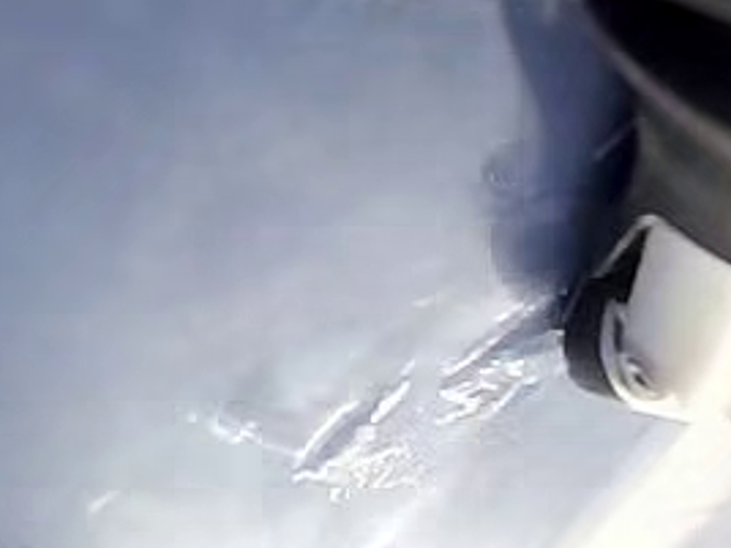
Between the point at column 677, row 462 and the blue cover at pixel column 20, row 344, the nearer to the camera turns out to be the blue cover at pixel column 20, row 344.
